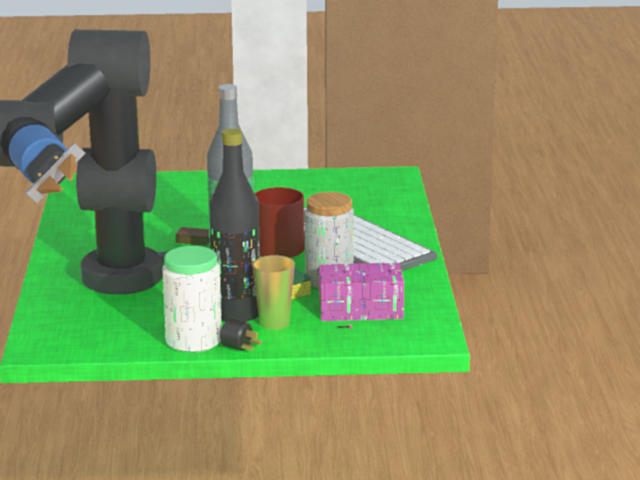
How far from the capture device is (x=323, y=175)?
10.757ft

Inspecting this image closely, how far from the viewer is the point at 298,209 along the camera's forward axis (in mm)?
2898

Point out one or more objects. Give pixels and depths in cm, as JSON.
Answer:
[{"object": "box", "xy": [361, 291], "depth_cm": 267.5}, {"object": "bottle", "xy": [235, 232], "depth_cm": 262.9}]

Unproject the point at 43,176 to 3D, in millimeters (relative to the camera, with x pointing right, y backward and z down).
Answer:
(-393, -2462, -90)

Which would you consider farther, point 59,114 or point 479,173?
point 479,173

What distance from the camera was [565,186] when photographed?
5359 mm

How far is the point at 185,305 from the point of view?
255.7 centimetres

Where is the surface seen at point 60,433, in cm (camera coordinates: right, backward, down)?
(-59.2, -394.5, 44.1)

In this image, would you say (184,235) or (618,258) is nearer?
(184,235)

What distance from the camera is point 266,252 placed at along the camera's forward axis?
2.916m

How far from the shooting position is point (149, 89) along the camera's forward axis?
6.274m

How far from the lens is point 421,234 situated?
118.53 inches

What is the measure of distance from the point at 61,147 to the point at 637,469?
1780 mm

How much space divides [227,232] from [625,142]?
331.8 cm

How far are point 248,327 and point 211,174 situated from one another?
351 millimetres

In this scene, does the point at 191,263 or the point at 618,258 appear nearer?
the point at 191,263

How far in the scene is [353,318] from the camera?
106.00 inches

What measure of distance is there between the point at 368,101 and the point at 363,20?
22.0cm
